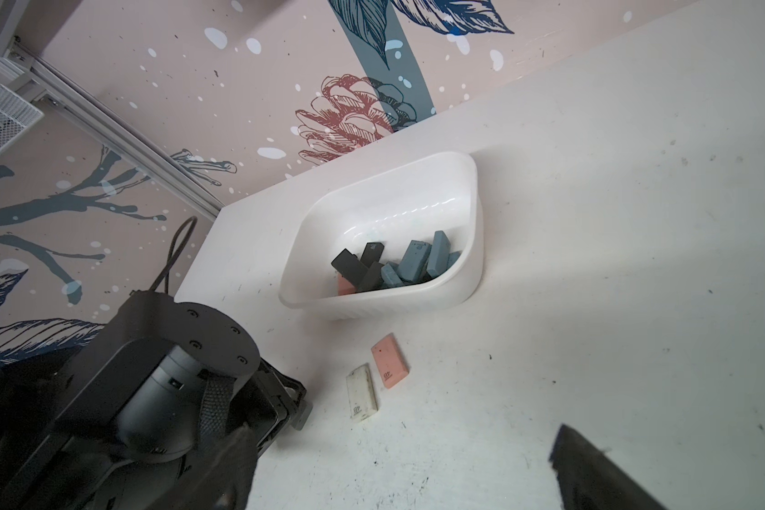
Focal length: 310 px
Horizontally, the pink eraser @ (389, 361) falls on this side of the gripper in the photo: left
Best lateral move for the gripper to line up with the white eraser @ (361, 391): left.
